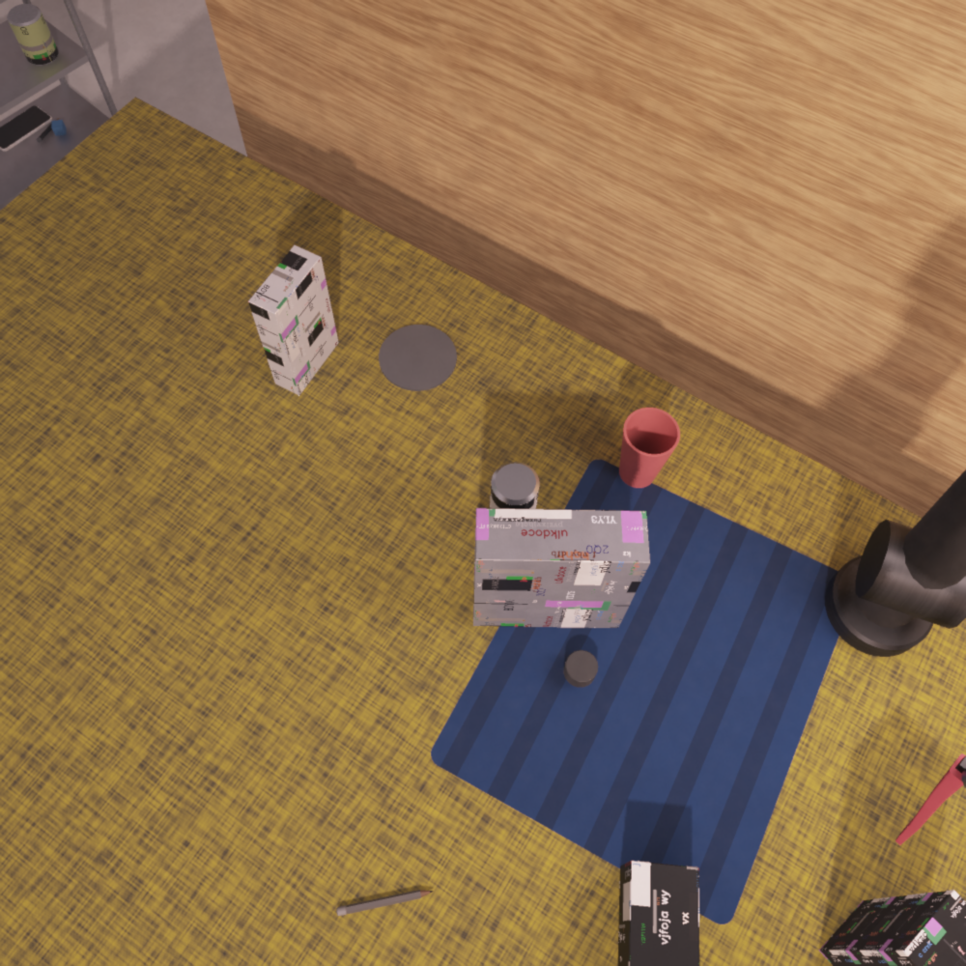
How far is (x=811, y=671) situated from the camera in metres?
1.060

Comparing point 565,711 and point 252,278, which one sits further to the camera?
point 252,278

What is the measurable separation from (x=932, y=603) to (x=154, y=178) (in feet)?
3.912

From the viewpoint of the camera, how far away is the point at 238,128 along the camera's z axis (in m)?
2.395

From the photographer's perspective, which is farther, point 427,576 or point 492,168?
point 492,168

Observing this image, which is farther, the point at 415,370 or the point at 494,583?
the point at 415,370

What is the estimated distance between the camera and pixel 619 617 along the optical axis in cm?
104.5

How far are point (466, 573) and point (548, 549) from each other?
22.8 cm

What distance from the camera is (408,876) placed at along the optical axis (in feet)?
3.137

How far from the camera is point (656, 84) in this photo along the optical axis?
1122mm

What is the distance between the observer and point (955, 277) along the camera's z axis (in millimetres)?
1092

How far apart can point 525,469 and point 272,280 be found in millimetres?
370

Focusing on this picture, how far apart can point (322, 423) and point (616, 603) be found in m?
0.453

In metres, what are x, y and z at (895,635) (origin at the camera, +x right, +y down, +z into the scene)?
(0.467, 0.172, 1.046)

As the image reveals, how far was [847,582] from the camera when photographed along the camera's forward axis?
1.073 meters

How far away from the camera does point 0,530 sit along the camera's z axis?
112.0 cm

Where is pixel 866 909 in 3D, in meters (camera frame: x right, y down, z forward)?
(0.381, 0.423, 0.918)
